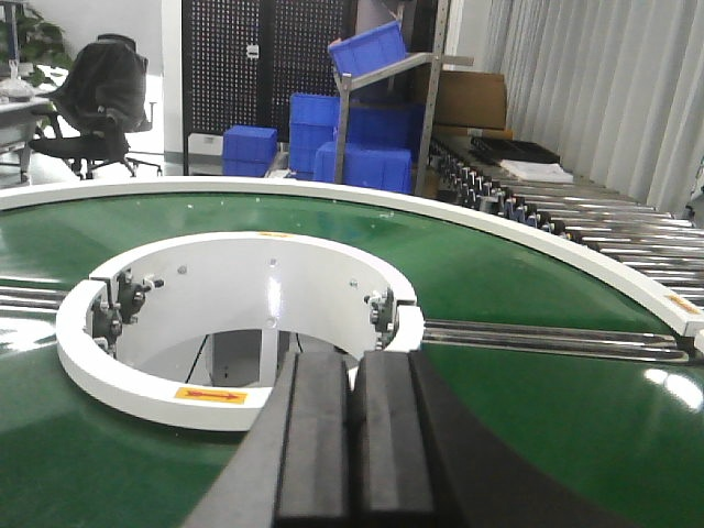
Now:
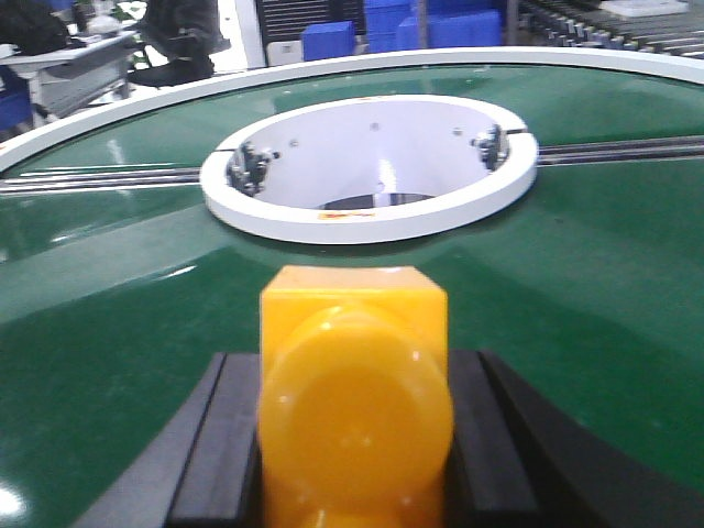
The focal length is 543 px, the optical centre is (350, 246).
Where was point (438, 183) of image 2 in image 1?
[330, 327]
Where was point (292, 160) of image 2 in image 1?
[176, 288]
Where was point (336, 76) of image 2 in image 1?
[245, 195]
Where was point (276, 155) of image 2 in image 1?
[158, 283]
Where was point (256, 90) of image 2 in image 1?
[158, 198]
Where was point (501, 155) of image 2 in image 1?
[389, 327]
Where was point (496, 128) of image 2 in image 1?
[389, 293]
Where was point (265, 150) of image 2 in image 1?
[147, 277]
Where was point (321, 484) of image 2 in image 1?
out of view
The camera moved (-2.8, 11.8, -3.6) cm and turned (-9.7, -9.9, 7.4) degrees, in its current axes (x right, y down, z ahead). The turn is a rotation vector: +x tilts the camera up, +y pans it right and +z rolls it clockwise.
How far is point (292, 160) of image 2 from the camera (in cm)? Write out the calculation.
Same point in image 1: (176, 288)
Lens distortion: small
With the camera's turn undone = (176, 288) rotated by (9.7, 9.9, -7.4) degrees = (276, 211)
Parallax in y = 211 − 160 = 51 px
Pixels from centre = 211 − 246 = -35 px
Depth = (focal length × move down − pixels from centre × move ahead) ÷ parallax = (543 × 11.8 − (-35) × (-3.6)) ÷ 51 = (6407.4 − 126) ÷ 51 = 6281.4 ÷ 51 = 123.2 cm
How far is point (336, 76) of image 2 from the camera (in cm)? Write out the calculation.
Same point in image 1: (245, 195)
Lens distortion: small
With the camera's turn undone = (245, 195) rotated by (9.7, 9.9, -7.4) degrees = (327, 110)
Parallax in y = 110 − 76 = 34 px
Pixels from centre = 110 − 246 = -136 px
Depth = (focal length × move down − pixels from centre × move ahead) ÷ parallax = (543 × 11.8 − (-136) × (-3.6)) ÷ 34 = (6407.4 − 489.6) ÷ 34 = 5917.8 ÷ 34 = 174.1 cm
